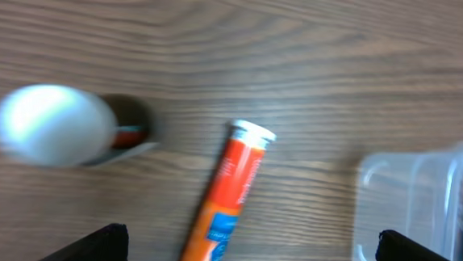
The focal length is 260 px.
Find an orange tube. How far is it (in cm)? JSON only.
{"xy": [252, 137], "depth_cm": 18.6}
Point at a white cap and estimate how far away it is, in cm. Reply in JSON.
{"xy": [56, 122], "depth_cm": 9.3}
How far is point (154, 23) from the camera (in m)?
0.202
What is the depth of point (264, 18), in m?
0.217
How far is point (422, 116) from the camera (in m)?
0.247
